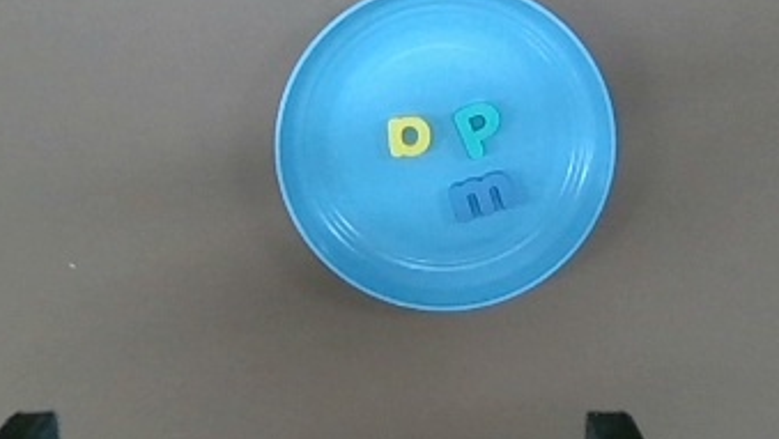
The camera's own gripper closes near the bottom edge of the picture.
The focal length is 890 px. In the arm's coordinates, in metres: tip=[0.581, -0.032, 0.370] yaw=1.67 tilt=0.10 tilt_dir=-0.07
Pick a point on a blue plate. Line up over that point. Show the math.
Blue plate: pixel (341, 201)
Going straight down, the gripper lands at: (374, 86)
Gap right in the image ≈ -0.022 m
Gap up in the image ≈ -0.069 m
Image right, in the arm's axes = (cos(yaw), sin(yaw)) = (cos(1.67), sin(1.67)) = (-0.099, 0.995)
Image up, in the arm's axes = (-sin(yaw), cos(yaw)) = (-0.995, -0.099)
Move = gap right · image right + gap up · image up = -0.022 · (-0.099, 0.995) + (-0.069) · (-0.995, -0.099) = (0.071, -0.015) m
Target = tip + move = (0.581, -0.032) + (0.071, -0.015) = (0.652, -0.047) m
Distance to move = √(0.071² + (-0.015)²) = 0.073 m
Lined up to begin with (within 0.02 m)? 0.073 ≥ 0.02, so no
